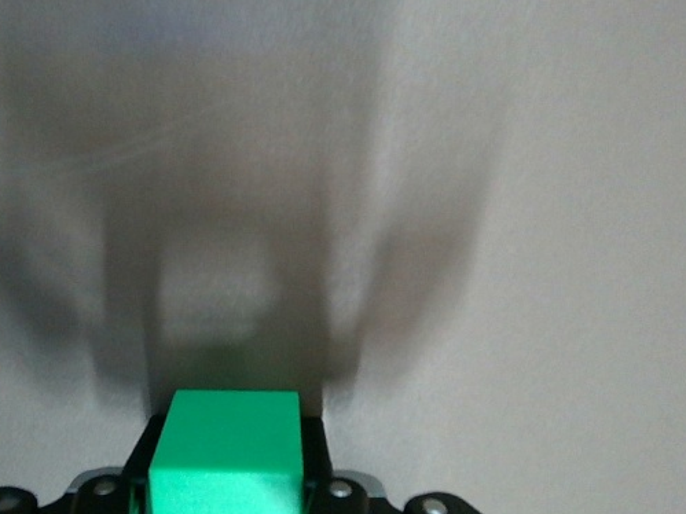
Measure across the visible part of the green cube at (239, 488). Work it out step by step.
True size: about 3.4 cm
Opposite edges: (150, 487), (301, 490)
Apparent size = sqrt((301 - 150)^2 + (490 - 487)^2) = 151 px
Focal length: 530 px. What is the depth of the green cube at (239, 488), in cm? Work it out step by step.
Distance from the camera = focal length * true size / apparent size = 530 * 3.4 / 151 = 11.9 cm
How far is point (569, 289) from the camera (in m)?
0.139
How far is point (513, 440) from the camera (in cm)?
15.8
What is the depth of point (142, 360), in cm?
15.2
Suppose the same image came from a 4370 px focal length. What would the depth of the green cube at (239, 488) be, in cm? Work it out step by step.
Distance from the camera = focal length * true size / apparent size = 4370 * 3.4 / 151 = 98.4 cm
